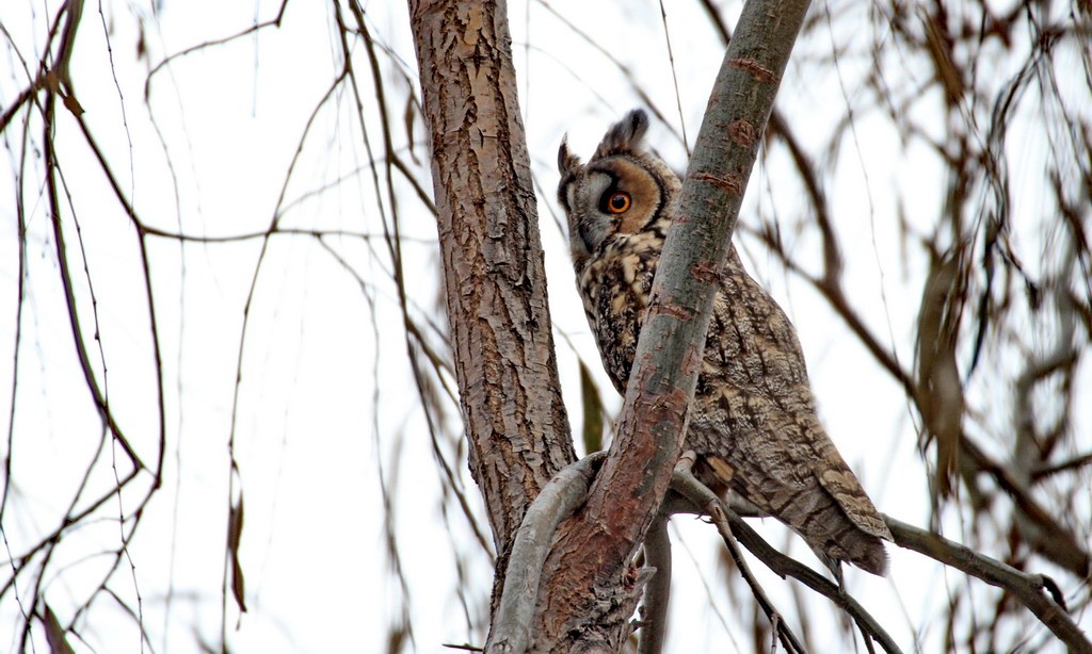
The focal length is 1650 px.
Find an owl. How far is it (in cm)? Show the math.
Position in the image: (738, 356)
Edges: (564, 143), (869, 571)
Size in the image = √((869 - 564)² + (571 - 143)²) = 526 px
Real size ≈ 37.2 cm
Depth = focal length · real size / size in the image = 1650 · 37.2 / 526 = 116.7 cm
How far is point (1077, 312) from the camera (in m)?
0.726
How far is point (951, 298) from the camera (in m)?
0.726
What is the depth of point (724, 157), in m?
0.785
